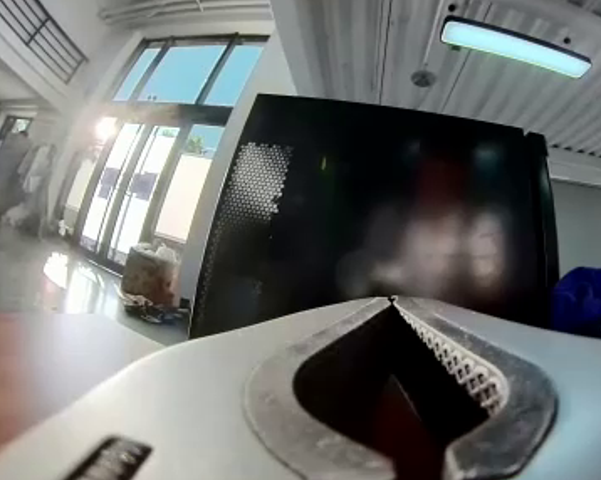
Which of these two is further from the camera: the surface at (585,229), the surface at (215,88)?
the surface at (215,88)

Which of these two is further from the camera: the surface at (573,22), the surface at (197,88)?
the surface at (197,88)

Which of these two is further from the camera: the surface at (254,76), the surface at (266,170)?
the surface at (254,76)

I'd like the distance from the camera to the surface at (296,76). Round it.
212 centimeters

